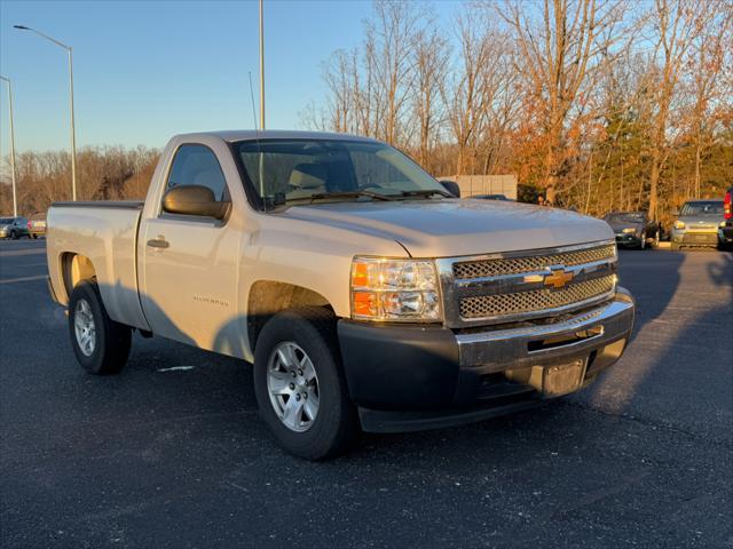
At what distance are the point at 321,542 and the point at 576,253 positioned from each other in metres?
2.14

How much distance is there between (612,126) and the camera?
34281 millimetres

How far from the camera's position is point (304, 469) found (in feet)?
12.6

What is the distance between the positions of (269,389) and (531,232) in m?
1.75

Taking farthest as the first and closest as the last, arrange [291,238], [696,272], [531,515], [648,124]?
[648,124] > [696,272] > [291,238] > [531,515]

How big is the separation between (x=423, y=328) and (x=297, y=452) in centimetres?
112

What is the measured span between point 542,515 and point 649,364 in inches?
127

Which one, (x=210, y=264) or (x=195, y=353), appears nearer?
(x=210, y=264)

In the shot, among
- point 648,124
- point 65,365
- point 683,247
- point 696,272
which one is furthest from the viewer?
point 648,124

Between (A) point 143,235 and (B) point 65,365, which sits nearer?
(A) point 143,235

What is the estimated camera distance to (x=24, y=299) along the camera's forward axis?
37.2ft

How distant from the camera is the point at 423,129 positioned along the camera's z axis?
3588 cm

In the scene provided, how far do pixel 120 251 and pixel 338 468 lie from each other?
271 cm

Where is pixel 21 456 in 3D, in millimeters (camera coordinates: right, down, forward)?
(-2022, 1070, 4109)

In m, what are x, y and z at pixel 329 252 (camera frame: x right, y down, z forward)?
(-0.19, -0.12, 3.66)

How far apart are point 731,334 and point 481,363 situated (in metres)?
4.92

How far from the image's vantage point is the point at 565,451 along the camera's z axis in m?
4.01

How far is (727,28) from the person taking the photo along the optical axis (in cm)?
3075

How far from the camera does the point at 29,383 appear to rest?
580 cm

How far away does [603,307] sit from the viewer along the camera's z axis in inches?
168

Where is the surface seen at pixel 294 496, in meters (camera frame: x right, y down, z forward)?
(-0.35, 1.10, 3.48)

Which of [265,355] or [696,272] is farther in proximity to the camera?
[696,272]

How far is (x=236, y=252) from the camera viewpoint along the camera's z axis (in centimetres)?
430
